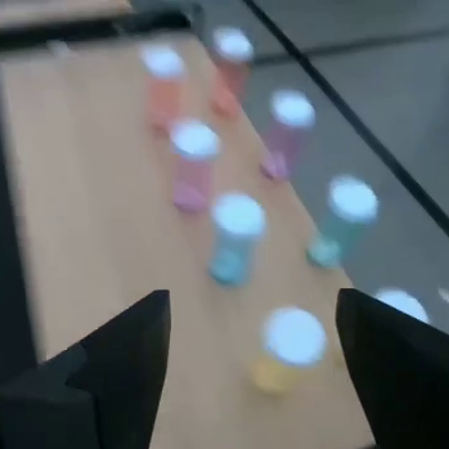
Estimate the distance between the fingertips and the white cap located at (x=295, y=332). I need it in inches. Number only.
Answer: 3.4
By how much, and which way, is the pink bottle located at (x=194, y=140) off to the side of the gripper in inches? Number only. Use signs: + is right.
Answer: -0.9
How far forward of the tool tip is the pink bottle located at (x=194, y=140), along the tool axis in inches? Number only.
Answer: 6.3
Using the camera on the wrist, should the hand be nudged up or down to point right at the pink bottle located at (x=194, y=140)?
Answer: up
